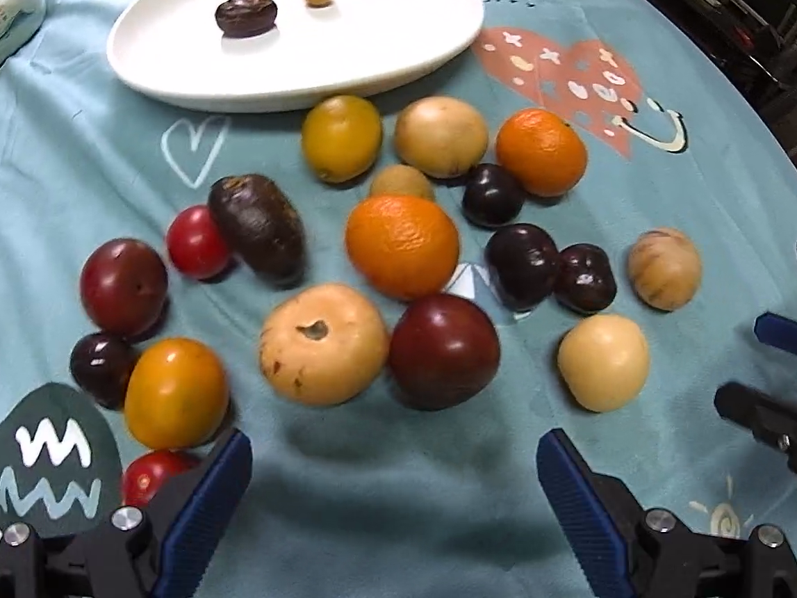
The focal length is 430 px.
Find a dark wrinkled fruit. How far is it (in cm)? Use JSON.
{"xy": [245, 16], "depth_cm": 21.7}
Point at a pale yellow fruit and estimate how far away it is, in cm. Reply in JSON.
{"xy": [603, 361], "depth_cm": 14.7}
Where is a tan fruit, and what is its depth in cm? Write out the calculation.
Location: (322, 344)
Edges: (265, 379), (380, 315)
Apparent span = √((380 - 265)² + (379 - 315)²) = 132 px
Actual span ≈ 4.5 cm
Depth = focal length × actual span / apparent span = 430 × 4.5 / 132 = 14.7 cm
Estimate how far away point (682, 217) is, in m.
0.219
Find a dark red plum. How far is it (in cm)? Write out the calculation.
Location: (443, 351)
Edges: (388, 370), (496, 330)
Apparent span = √((496 - 388)² + (370 - 330)²) = 115 px
Actual span ≈ 4.0 cm
Depth = focal length × actual span / apparent span = 430 × 4.0 / 115 = 15.0 cm
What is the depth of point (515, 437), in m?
0.159
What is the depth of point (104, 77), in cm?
21.5
